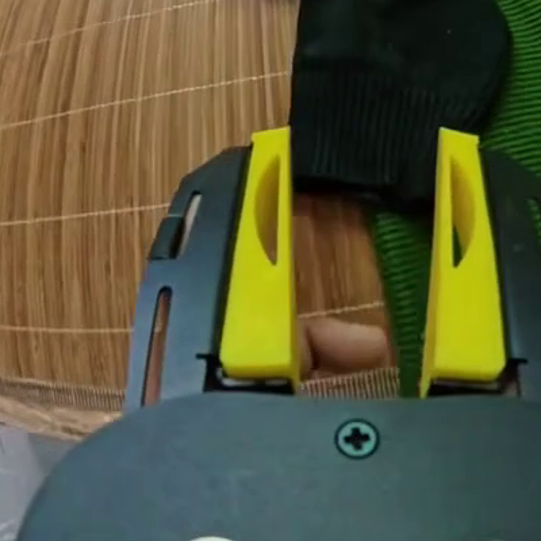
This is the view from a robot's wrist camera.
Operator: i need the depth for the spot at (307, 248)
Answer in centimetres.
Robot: 20.5 centimetres
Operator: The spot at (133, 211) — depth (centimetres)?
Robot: 22.4 centimetres
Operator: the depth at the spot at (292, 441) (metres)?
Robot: 0.058 metres
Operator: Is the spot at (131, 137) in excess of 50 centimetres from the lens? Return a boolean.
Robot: false
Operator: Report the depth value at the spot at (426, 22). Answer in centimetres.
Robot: 17.8 centimetres
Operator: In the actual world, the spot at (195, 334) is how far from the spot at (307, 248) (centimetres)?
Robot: 13.4 centimetres
